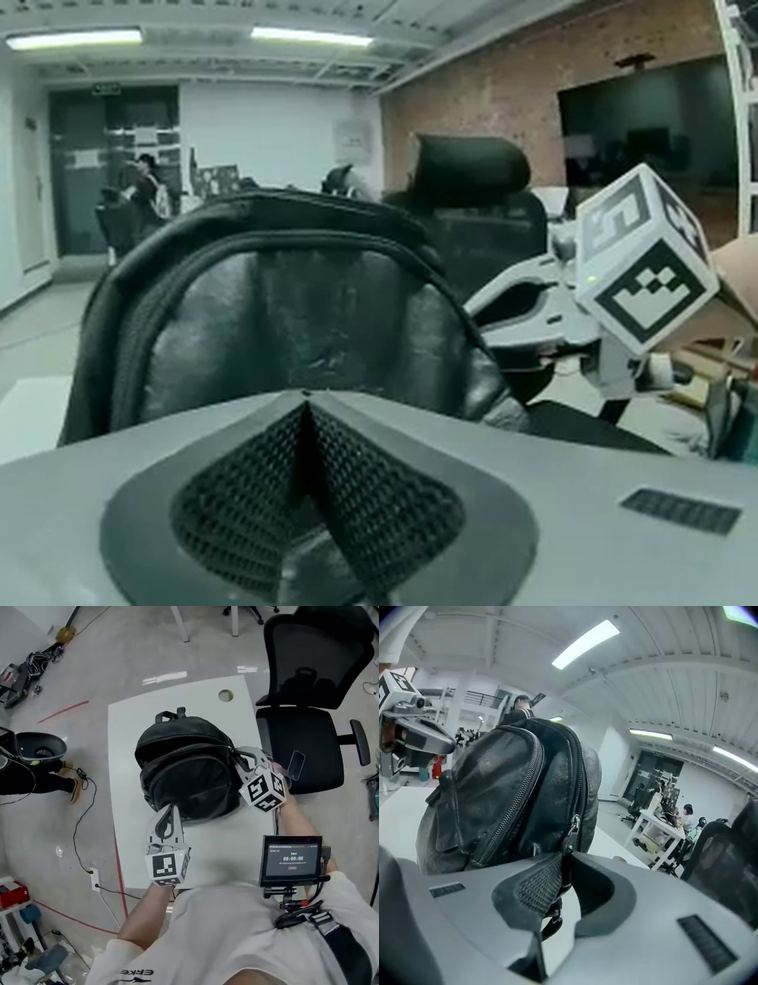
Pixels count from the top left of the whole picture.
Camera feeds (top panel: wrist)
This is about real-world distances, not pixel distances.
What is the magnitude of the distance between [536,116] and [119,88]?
4.67 metres

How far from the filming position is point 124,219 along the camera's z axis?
7.769 ft

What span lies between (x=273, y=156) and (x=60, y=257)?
3.07 m

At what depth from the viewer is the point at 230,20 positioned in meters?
2.41

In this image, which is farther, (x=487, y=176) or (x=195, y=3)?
(x=195, y=3)

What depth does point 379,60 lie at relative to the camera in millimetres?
3757

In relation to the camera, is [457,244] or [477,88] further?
[477,88]

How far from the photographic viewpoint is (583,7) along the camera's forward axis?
217.6 centimetres

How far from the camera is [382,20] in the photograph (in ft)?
9.77

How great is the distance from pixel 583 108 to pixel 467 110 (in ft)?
5.40

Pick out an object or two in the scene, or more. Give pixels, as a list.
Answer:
- bag (268, 315)

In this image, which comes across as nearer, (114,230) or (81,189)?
(114,230)

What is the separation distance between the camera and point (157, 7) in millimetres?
2053

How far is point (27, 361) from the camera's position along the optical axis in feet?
5.76

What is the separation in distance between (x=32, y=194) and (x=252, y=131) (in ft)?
9.22

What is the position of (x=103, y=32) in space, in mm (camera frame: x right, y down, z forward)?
(-2067, -2026, 1699)

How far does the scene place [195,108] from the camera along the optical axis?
3.42 meters

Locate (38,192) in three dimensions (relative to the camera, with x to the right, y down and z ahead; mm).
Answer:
(-3988, -1125, 2920)
